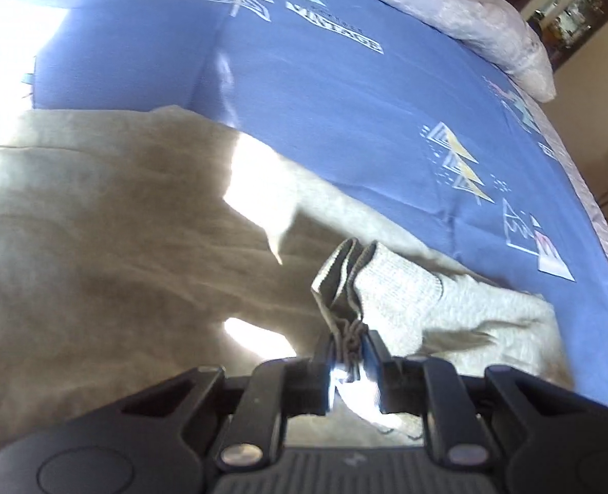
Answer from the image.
pixel x=265, y=264 depth (centimetres) = 21
the bed at x=345, y=68 depth (centimetres) = 45
pixel x=528, y=143 depth (centimetres) = 66
pixel x=387, y=10 depth (centimetres) = 71
pixel x=156, y=53 depth (centimetres) = 31
pixel x=79, y=320 depth (centimetres) = 15
